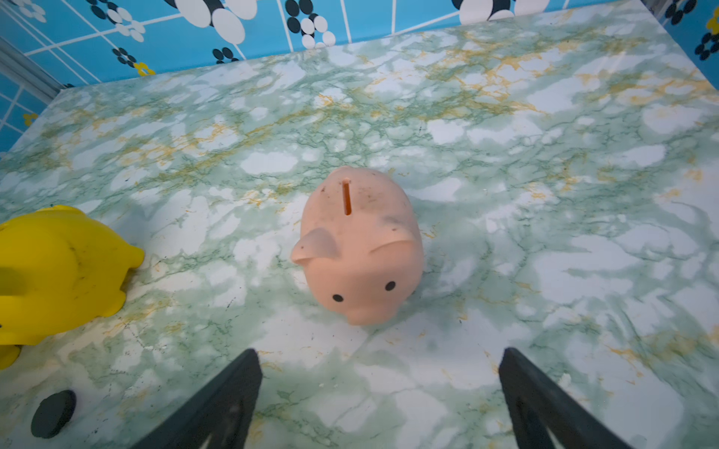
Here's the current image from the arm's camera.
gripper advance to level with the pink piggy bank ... 0.074 m
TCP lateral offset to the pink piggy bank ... 0.009 m left
